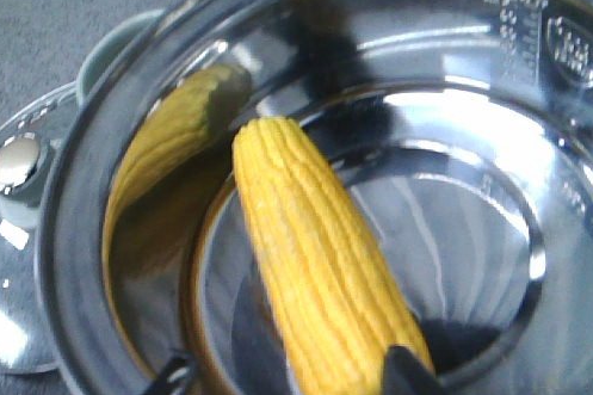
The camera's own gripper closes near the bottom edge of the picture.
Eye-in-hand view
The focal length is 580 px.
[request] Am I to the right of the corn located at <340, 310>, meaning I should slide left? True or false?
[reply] false
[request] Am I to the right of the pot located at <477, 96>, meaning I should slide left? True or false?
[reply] false
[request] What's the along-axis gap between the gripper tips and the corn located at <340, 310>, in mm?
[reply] 68 mm
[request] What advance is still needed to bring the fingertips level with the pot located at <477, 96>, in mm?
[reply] 169 mm
